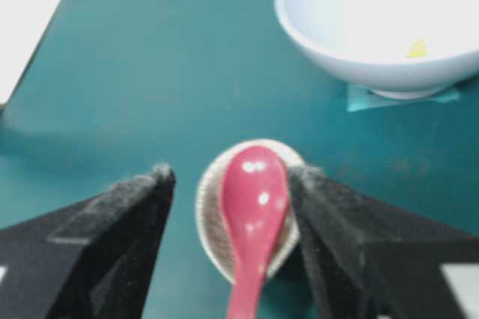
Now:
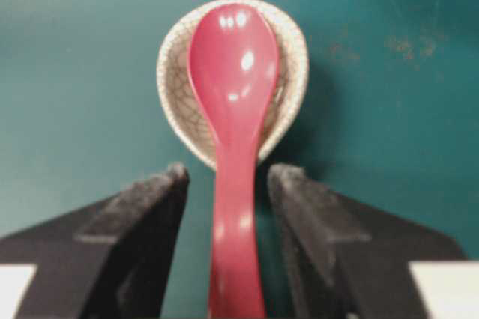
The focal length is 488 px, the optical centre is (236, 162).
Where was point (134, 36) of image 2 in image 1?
[188, 164]
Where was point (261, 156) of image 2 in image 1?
[271, 275]
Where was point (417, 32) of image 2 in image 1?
[415, 152]
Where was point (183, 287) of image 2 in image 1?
out of view
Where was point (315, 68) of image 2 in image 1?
hidden
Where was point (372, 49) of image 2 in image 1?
[376, 169]
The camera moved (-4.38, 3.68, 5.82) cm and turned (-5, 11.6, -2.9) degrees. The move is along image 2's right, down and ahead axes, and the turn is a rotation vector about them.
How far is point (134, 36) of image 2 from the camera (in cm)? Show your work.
Match in image 1: (188, 164)
Lens distortion: small
With the camera's turn undone = (188, 164) rotated by (5, -11.6, 2.9) degrees = (85, 115)
Disparity in y = 115 − 36 = 79 px
Pixels from centre = 115 − 162 = -47 px
Depth = (focal length × move down − pixels from centre × move ahead) / disparity = (488 × 3.68 − (-47) × 5.82) / 79 = (1795.84 − (-273.54)) / 79 = 2069.38 / 79 = 26.2 cm
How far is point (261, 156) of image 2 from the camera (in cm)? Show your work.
Match in image 1: (271, 275)
Lens distortion: small
With the camera's turn undone = (271, 275) rotated by (5, -11.6, 2.9) degrees = (167, 231)
Disparity in x = 167 − 261 = -94 px
Pixels from centre = 167 − 236 = -69 px
Depth = (focal length × move right − pixels from centre × move ahead) / disparity = (488 × (-4.38) − (-69) × 5.82) / (-94) = (-2137.44 − (-401.58)) / (-94) = -1735.86 / (-94) = 18.5 cm
